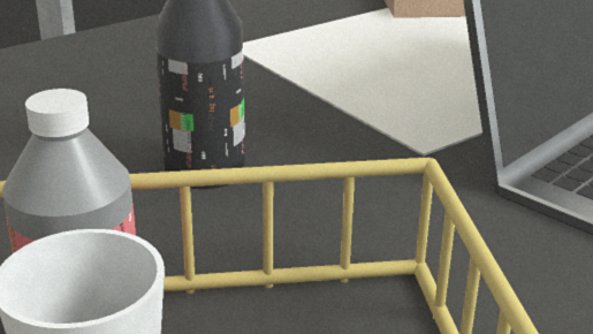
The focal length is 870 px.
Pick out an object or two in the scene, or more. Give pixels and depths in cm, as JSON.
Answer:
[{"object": "bottle", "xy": [200, 70], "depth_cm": 63.0}]

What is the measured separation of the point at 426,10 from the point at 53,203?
68.4 cm

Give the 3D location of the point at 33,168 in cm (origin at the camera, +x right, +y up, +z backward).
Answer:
(-13.2, -0.1, -43.8)

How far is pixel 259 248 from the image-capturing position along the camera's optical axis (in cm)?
60.7

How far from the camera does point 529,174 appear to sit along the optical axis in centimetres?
68.1

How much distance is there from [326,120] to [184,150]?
6.74 inches

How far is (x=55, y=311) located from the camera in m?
0.432

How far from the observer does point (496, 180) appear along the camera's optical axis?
66.9cm

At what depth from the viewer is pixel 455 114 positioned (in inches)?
31.43

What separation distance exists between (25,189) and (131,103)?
15.16 inches

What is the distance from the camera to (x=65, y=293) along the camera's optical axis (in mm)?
432

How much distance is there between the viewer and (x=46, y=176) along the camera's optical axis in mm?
435

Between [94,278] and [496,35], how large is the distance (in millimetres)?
366

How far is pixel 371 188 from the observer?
0.683 meters

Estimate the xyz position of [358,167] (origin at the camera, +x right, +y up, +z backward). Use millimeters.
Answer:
(38, 0, -532)
